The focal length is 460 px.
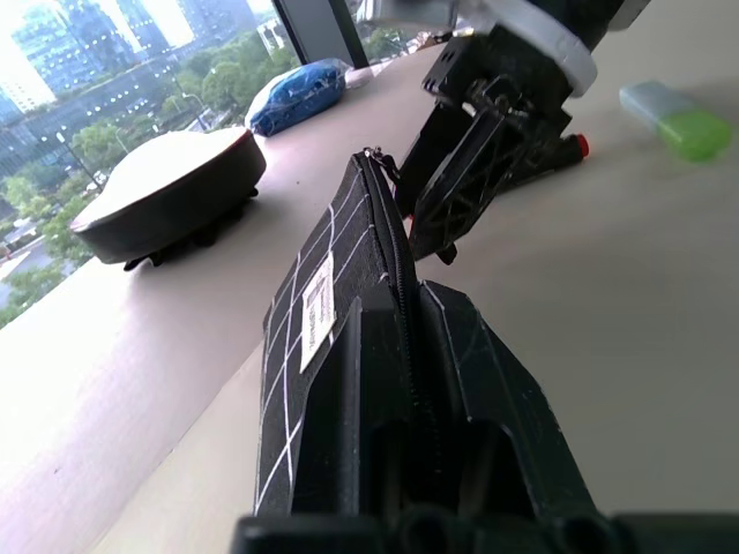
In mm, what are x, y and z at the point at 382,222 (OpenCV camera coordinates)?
(4, -19, 148)

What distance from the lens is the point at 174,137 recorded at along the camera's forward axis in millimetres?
478

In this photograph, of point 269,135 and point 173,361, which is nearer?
point 173,361

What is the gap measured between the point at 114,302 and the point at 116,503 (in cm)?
23.4

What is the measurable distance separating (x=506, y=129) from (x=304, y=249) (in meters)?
0.10

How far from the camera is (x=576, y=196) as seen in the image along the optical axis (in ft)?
0.86

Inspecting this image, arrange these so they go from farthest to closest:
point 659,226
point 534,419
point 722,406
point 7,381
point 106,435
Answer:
point 7,381
point 106,435
point 659,226
point 722,406
point 534,419

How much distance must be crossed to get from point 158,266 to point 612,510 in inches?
16.25

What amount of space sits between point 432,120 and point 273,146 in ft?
1.44

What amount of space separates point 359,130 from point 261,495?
1.486ft

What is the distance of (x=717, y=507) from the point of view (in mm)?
127

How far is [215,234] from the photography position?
43.7 centimetres

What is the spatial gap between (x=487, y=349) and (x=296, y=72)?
0.68 metres

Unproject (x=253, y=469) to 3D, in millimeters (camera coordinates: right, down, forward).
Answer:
(-52, 84, 201)

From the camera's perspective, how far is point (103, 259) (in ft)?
1.32

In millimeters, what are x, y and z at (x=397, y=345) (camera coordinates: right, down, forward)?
(4, 10, 72)

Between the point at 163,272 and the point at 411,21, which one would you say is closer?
the point at 411,21

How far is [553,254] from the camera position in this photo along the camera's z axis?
0.764 feet

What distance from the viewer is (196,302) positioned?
13.56 inches

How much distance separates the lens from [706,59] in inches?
12.97

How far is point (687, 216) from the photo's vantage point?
217 millimetres

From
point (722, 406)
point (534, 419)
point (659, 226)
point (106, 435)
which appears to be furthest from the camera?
point (106, 435)

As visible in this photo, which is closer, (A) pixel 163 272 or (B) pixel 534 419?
(B) pixel 534 419
